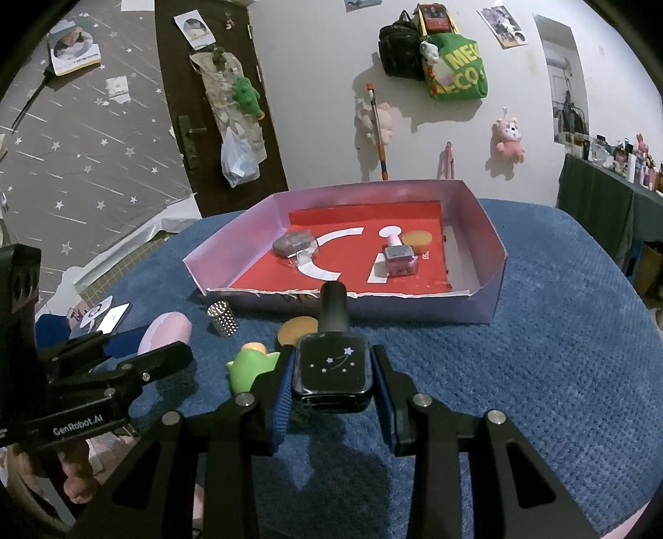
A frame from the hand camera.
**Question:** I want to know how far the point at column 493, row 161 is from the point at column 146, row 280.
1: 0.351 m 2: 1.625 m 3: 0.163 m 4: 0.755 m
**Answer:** 2

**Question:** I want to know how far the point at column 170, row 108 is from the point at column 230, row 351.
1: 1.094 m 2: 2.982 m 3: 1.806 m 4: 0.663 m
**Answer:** 1

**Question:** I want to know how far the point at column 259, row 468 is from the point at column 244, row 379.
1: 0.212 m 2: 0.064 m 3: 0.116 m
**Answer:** 2

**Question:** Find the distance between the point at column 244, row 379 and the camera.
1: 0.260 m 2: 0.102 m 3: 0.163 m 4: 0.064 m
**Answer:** 3

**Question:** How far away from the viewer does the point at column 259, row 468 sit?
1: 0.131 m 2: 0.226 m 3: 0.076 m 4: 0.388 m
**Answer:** 1

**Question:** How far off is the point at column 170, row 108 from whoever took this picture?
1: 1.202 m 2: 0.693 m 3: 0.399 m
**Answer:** 2

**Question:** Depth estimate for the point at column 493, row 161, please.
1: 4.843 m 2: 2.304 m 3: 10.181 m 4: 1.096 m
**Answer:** 4

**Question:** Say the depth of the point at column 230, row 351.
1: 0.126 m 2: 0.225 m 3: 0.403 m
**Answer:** 2

